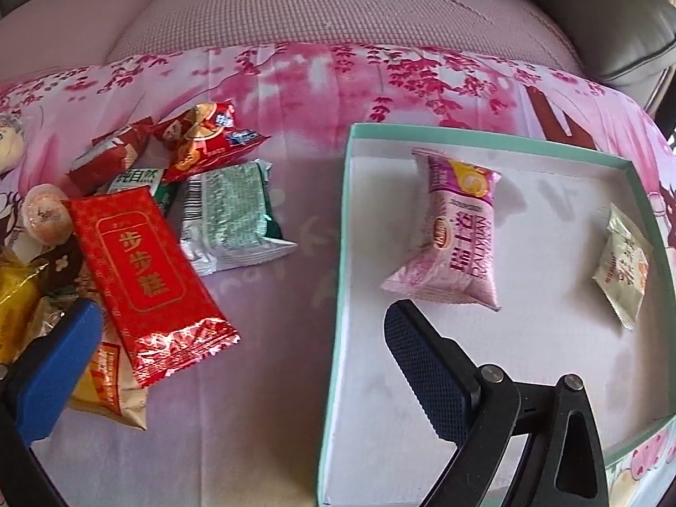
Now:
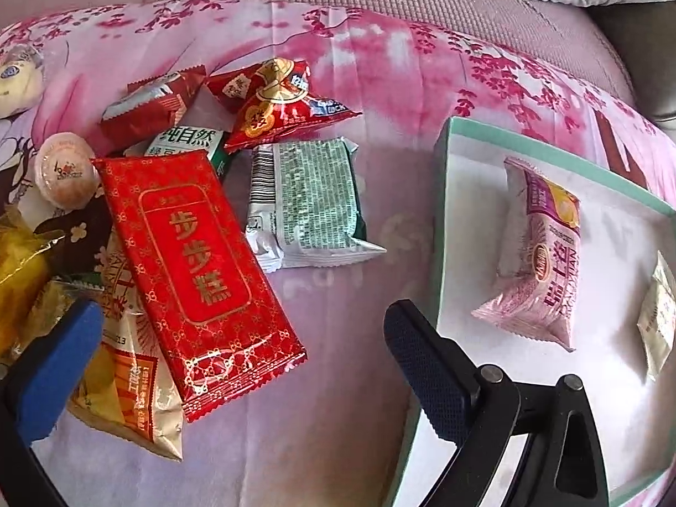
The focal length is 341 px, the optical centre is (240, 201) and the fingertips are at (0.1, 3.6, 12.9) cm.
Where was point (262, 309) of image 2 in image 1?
[195, 300]
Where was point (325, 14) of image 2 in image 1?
[254, 53]
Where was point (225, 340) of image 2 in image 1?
[165, 323]
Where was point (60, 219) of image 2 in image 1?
[47, 254]
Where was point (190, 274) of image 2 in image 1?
[136, 276]
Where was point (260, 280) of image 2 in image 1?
[192, 277]
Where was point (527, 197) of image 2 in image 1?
[429, 179]
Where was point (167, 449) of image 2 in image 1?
[132, 420]
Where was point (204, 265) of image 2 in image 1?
[147, 269]
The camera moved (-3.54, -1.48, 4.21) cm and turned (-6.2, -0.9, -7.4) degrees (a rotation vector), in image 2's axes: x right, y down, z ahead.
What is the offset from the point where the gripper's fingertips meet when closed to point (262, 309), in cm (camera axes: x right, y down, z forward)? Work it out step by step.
Same point in image 1: (195, 300)
Lens distortion: small
With the camera's turn undone = (195, 300) rotated by (6.2, 0.9, 7.4) degrees = (192, 255)
Disparity in x = 192 - 262 = -70 px
Pixels from centre = 192 - 240 = -48 px
Depth = (focal length · move right - pixels from centre · move ahead) / disparity = (341 · (-3.54) - (-48) · 4.21) / (-70) = (-1207.14 - (-202.08)) / (-70) = -1005.06 / (-70) = 14.4 cm
Right of the camera ≈ 0.9 cm
Down from the camera ≈ 4.8 cm
Offset = (right, down, depth) - fingertips = (0.9, 4.8, 14.4) - (0.1, 3.6, 12.9) = (0.8, 1.2, 1.5) cm
Would the fingertips close on that exact spot? maybe
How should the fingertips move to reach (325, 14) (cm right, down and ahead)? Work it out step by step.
Same point in image 1: (254, 53)
Lens distortion: too large to triangulate
Depth ≈ 26.7 cm
Right of the camera ≈ 7.6 cm
Down from the camera ≈ -16.9 cm
Offset = (right, down, depth) - fingertips = (7.6, -16.9, 26.7) - (0.1, 3.6, 12.9) = (7.5, -20.5, 13.8) cm
Would the fingertips close on that exact spot? no
